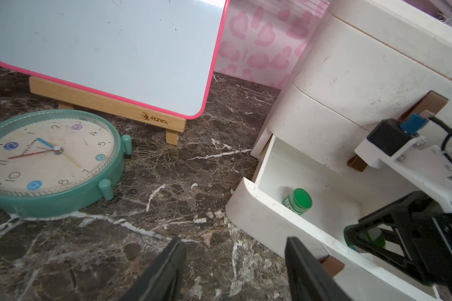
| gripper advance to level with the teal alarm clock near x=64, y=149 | 11 centimetres. |
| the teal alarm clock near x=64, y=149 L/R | Left. |
